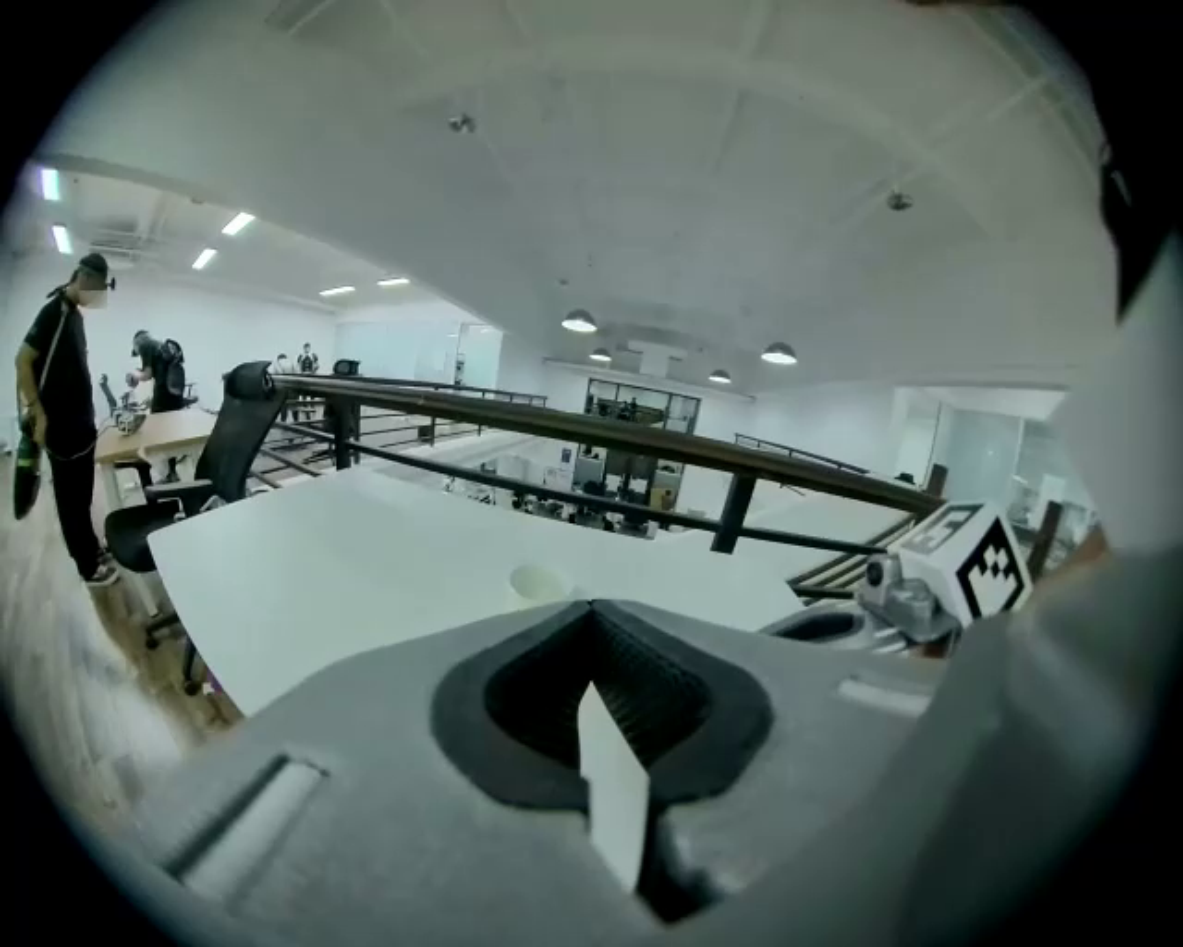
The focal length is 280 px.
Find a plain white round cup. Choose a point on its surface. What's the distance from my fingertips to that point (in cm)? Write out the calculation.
Where the fingertips would meet: at (611, 598), depth ≈ 11.0 cm
Plain white round cup: at (536, 587), depth ≈ 35.0 cm
Forward = object depth − fingertip depth = 35.0 − 11.0 = 24.0 cm
Right of the fingertips ≈ -8.1 cm
Down from the fingertips ≈ 10.2 cm
Total distance = √(forward² + right² + down²) = √(24.0² + (-8.1)² + 10.2²) = 27.3 cm
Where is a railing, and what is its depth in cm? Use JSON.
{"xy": [342, 396], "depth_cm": 82.1}
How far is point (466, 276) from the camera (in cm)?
315.1
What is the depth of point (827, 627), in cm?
14.6
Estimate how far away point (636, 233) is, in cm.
315.6
